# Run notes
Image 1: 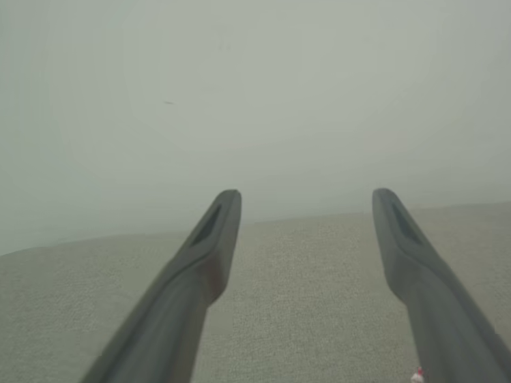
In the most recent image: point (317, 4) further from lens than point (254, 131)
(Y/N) N
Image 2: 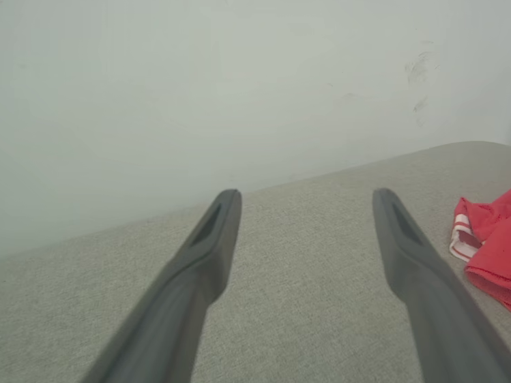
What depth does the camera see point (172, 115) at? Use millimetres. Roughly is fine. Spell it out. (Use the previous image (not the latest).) six hundred thirty-eight millimetres
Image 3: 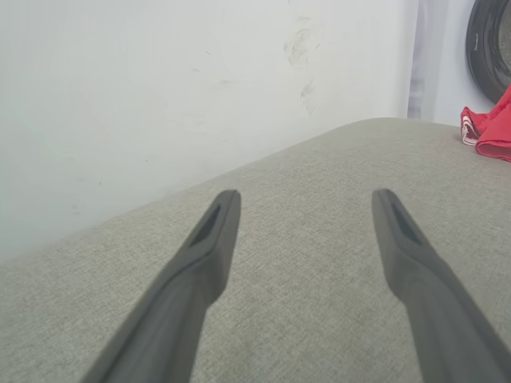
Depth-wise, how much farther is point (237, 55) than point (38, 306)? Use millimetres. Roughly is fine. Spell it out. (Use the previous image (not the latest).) two hundred fifty-four millimetres
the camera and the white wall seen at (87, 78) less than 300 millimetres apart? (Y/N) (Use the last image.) N
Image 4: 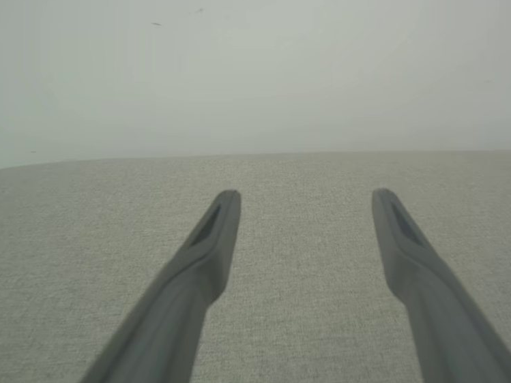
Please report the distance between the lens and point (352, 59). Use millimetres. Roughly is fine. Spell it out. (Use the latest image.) six hundred three millimetres
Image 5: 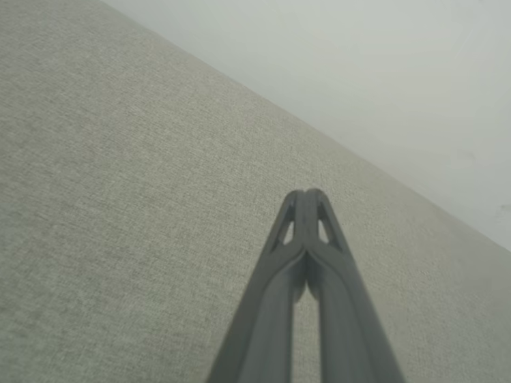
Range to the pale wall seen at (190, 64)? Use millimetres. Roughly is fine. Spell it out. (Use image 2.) five hundred forty-eight millimetres
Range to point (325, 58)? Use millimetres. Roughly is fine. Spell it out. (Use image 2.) six hundred sixteen millimetres
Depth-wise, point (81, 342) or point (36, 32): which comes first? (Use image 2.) point (81, 342)
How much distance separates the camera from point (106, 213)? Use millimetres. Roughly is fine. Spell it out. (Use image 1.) seven hundred twenty-one millimetres
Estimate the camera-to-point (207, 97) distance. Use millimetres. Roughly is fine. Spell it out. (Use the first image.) six hundred twenty-three millimetres
